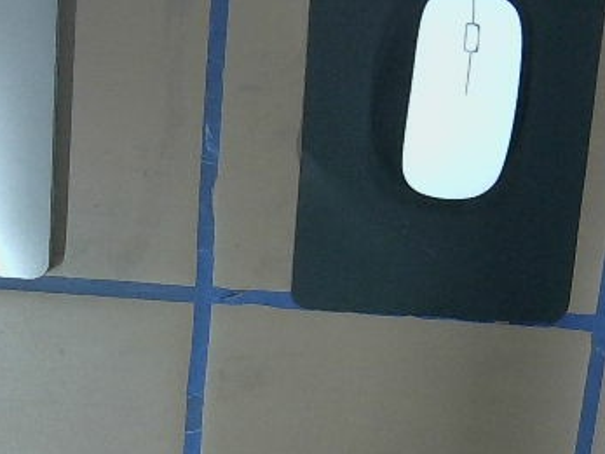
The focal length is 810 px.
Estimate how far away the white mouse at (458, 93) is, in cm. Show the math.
Actual size ≈ 5.9 cm
Endpoints: (410, 87), (517, 102)
Size in the image = √((517 - 410)² + (102 - 87)²) = 108 px
Depth = focal length × actual size / size in the image = 810 × 5.9 / 108 = 44.2 cm
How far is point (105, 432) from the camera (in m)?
0.489
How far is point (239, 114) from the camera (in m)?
0.457
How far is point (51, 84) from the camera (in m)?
0.446
